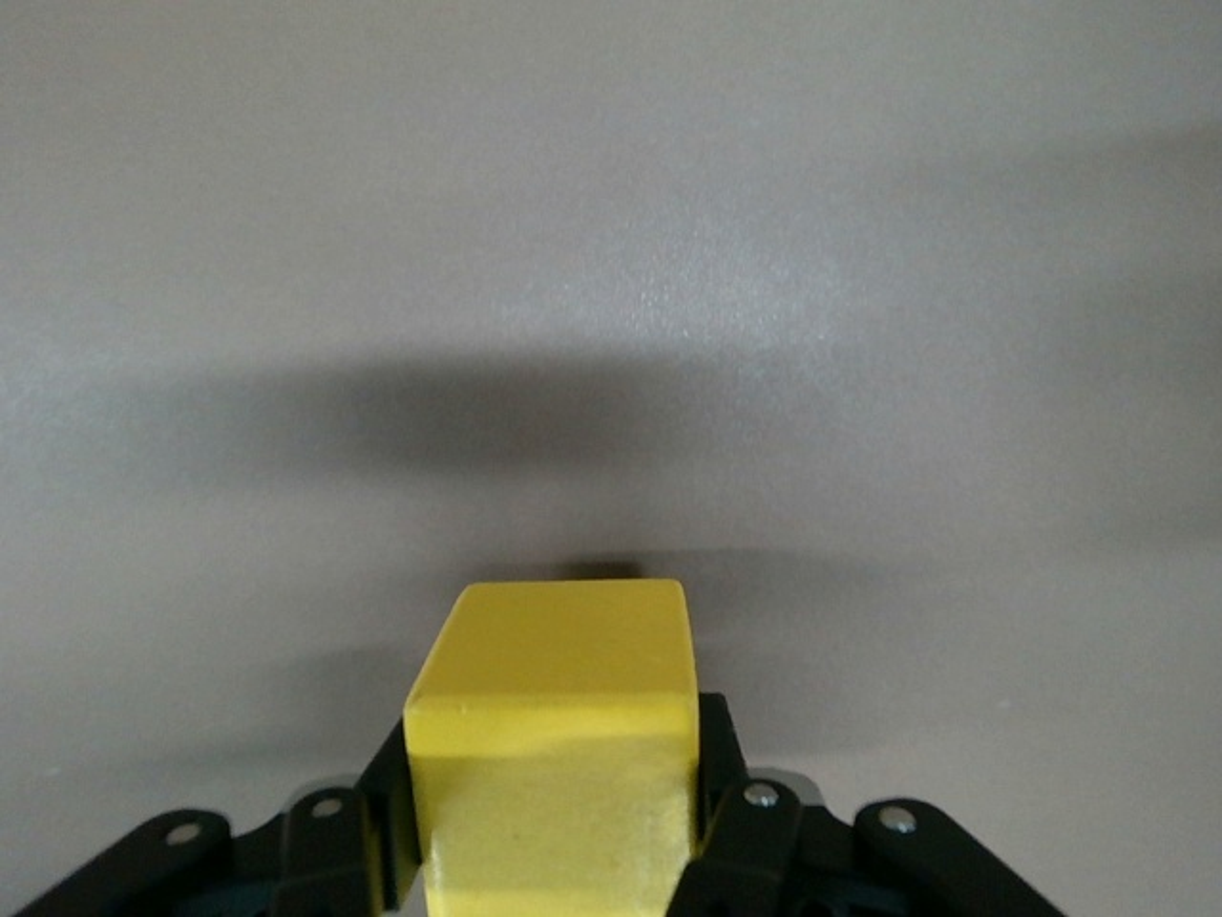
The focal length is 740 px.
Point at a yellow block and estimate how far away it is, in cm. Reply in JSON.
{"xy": [548, 717], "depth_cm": 12.1}
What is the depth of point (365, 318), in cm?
18.0
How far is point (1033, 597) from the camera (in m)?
0.190
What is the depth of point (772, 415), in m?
0.183
